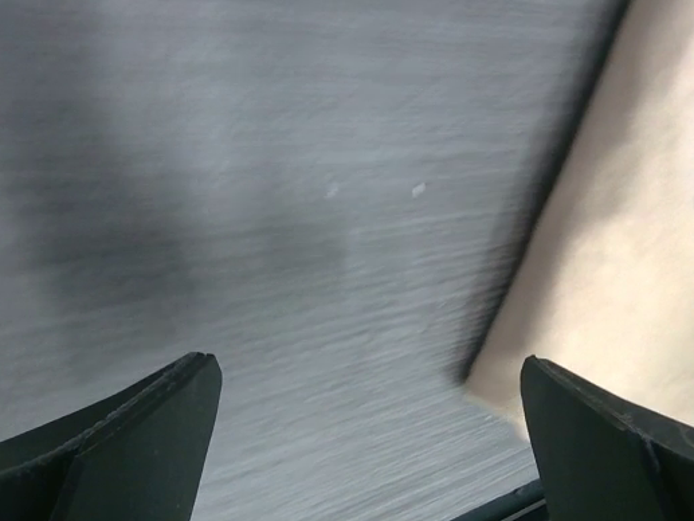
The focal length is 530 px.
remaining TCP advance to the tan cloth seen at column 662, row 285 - 2.7in
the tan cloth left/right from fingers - 5.0in right
